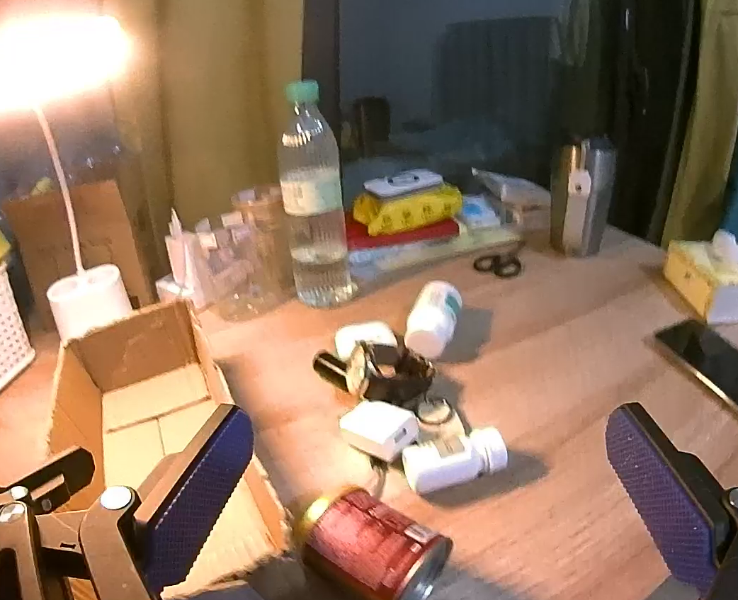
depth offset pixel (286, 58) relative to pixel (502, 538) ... 257mm.
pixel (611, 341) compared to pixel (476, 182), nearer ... Pixel (611, 341).
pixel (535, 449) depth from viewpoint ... 280mm.
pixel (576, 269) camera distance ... 504mm.
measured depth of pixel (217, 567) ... 212mm.
